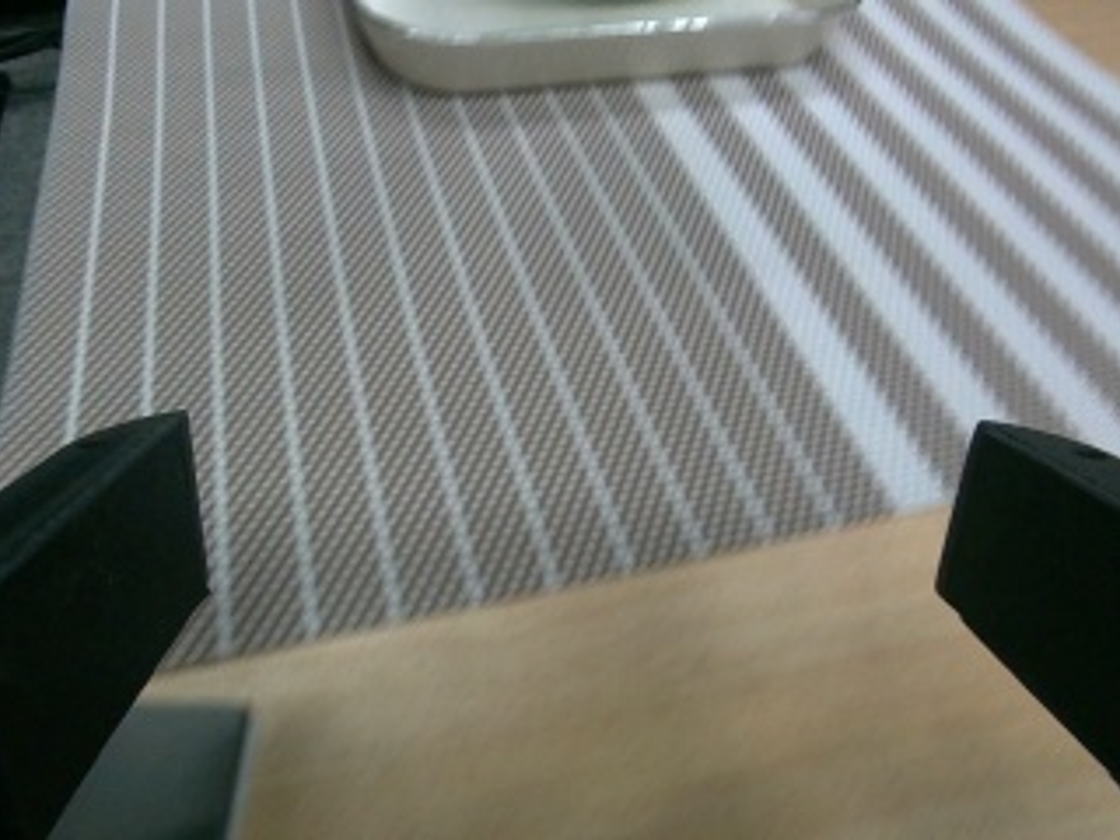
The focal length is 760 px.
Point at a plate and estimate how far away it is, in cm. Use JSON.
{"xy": [600, 43], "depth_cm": 19.9}
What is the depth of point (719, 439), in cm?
14.3
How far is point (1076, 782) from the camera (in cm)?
11.0
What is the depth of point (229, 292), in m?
0.161
